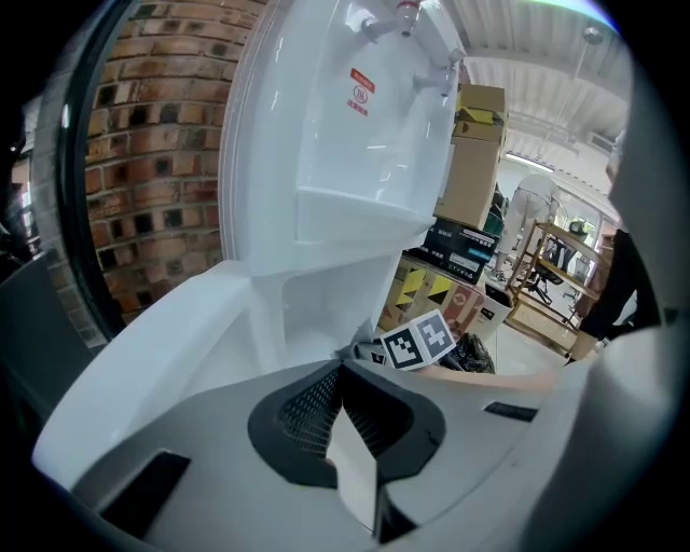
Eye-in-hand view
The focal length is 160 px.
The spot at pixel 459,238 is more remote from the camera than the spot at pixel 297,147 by thirty-five centimetres.
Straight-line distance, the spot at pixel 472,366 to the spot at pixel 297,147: seventy-six centimetres.
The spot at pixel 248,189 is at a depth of eight centimetres.
